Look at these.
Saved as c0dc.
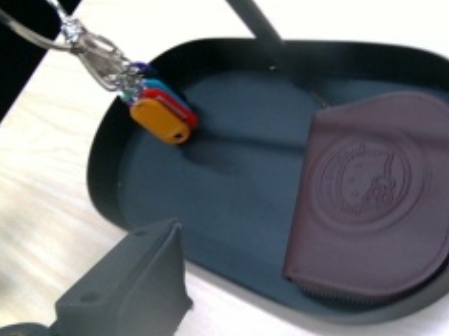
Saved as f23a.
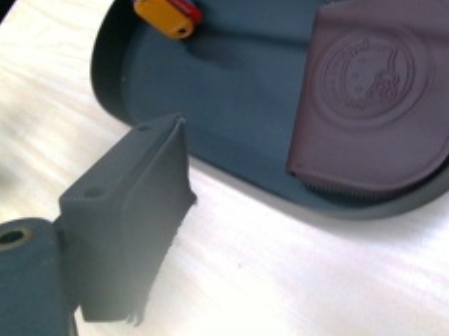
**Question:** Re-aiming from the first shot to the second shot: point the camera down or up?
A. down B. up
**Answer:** A.

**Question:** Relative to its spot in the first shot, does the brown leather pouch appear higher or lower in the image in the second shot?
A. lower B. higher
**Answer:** B.

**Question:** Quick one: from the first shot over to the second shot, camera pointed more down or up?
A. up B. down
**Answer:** B.

